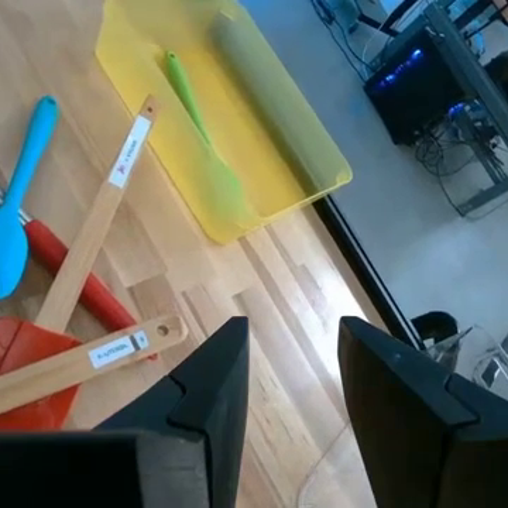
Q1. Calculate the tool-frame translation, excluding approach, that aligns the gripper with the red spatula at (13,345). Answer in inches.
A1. Move the gripper 6.3in left and 3.7in down.

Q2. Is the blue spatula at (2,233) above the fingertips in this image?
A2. Yes.

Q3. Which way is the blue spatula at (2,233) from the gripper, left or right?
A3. The answer is left.

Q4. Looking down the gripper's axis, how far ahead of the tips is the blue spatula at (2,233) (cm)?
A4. 17.7cm or so.

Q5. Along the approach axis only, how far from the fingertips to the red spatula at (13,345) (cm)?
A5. 14.3cm more.

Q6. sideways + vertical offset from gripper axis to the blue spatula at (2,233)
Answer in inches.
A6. The gripper should go 6.8in left and 1.3in down.

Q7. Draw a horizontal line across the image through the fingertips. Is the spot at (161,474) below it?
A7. Yes.

